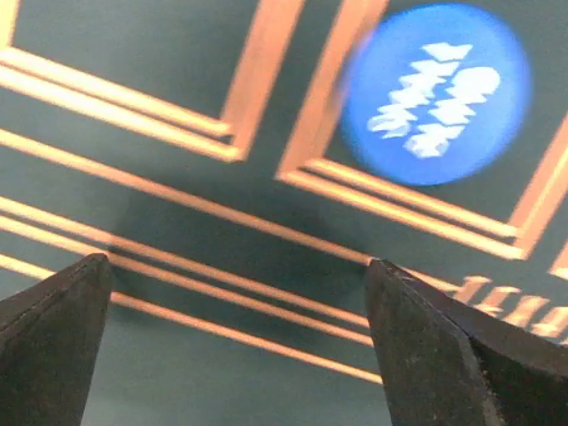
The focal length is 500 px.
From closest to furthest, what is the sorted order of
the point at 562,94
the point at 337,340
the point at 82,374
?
the point at 82,374, the point at 562,94, the point at 337,340

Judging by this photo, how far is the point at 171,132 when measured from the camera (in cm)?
14.1

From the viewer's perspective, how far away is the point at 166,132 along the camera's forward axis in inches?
5.55

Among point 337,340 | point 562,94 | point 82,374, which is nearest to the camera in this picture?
point 82,374

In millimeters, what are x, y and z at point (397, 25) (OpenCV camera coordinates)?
(30, -49, 132)

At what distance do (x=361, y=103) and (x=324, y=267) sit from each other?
0.172ft

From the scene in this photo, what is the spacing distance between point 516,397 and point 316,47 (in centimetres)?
9.8

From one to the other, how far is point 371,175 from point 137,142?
0.069 m

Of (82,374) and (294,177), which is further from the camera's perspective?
(294,177)

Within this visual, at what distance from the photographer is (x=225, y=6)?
13.0 cm

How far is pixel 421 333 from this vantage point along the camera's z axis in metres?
0.106

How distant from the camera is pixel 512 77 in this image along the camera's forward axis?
5.46 inches

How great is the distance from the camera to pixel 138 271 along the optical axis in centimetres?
15.6

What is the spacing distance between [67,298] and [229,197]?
56 millimetres

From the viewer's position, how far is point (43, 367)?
3.83 inches

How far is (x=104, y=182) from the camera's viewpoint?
0.145 m

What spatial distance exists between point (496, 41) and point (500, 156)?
1.28 inches

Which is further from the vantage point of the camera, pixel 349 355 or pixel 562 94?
pixel 349 355

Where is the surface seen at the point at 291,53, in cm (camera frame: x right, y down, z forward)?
(0.2, -4.3, 13.6)

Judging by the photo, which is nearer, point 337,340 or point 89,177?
point 89,177

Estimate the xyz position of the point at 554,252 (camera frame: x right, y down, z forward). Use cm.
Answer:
(8.4, 1.2, 16.1)

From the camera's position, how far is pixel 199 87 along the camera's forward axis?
137 mm
